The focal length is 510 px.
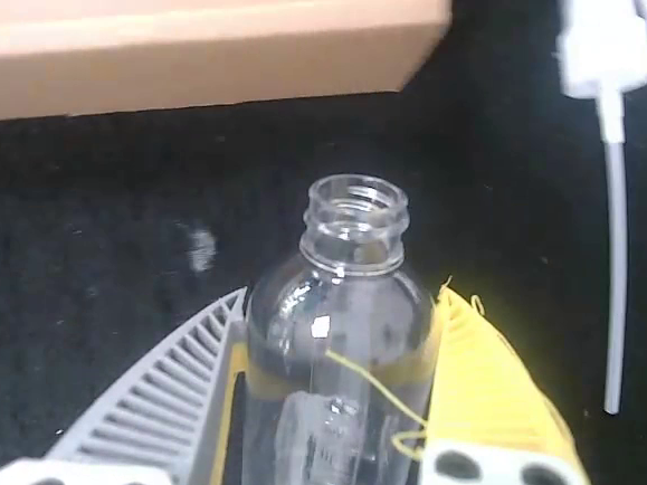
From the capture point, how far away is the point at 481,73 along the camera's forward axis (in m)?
0.17

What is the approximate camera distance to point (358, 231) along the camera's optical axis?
0.10m

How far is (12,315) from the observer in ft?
0.53

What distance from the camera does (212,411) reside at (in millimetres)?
92

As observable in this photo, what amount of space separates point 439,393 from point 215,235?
94mm

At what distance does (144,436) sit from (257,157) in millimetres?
101

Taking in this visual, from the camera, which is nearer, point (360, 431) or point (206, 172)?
point (360, 431)

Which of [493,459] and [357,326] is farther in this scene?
[357,326]

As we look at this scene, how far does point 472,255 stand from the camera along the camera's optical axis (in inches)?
6.58

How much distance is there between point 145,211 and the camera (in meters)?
0.16

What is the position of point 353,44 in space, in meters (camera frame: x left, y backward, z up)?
(-0.007, -0.119, 0.047)

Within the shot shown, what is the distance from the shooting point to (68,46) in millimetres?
107

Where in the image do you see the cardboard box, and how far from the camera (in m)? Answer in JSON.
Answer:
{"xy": [199, 40], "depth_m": 0.109}

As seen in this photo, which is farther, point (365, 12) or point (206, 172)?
point (206, 172)

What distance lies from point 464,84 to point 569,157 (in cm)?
4.2

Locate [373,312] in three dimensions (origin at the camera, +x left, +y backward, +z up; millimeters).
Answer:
(-10, -104, -14)

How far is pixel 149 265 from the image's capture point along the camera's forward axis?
16.3cm

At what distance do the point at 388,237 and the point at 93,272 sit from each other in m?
0.10
